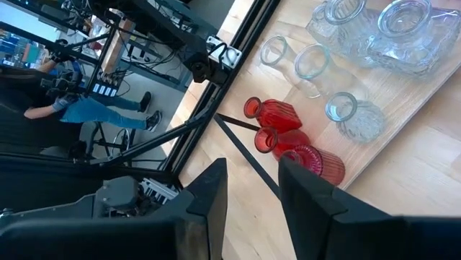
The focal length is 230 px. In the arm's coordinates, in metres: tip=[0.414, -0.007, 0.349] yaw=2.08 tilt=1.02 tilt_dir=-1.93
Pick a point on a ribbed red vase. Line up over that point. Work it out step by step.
Ribbed red vase: pixel (274, 114)
Where the gripper would land: (413, 198)
Offset right in the image ≈ -0.144 m
Offset up in the image ≈ 0.141 m
Image right, in the arm's axes = (cos(yaw), sin(yaw)) = (cos(2.08), sin(2.08)) = (-0.487, 0.873)
Image up, in the arm's axes = (-sin(yaw), cos(yaw)) = (-0.873, -0.487)
Move = offset right · image right + offset up · image up = -0.144 · (-0.487, 0.873) + 0.141 · (-0.873, -0.487) = (-0.053, -0.194) m
Target = tip + move = (0.414, -0.007) + (-0.053, -0.194) = (0.361, -0.201) m
Distance to move = √((-0.053)² + (-0.194)²) = 0.201 m
Lined up to begin with (within 0.02 m)? 0.201 ≥ 0.02, so no
